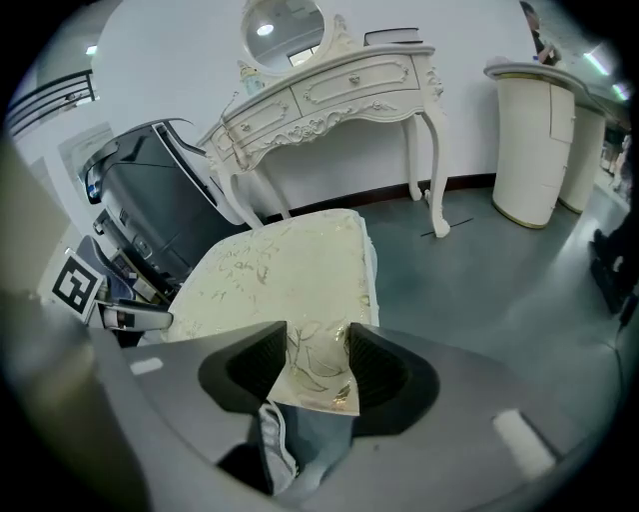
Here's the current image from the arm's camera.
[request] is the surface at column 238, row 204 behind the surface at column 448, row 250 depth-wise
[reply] Yes
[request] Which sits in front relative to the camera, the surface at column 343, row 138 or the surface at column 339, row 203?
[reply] surface at column 343, row 138
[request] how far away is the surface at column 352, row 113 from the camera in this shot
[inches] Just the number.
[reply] 15.7
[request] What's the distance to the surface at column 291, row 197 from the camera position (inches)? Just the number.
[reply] 46.0
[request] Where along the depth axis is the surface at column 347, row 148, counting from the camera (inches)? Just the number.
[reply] 32.9
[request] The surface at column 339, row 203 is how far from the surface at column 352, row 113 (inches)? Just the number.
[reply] 28.7
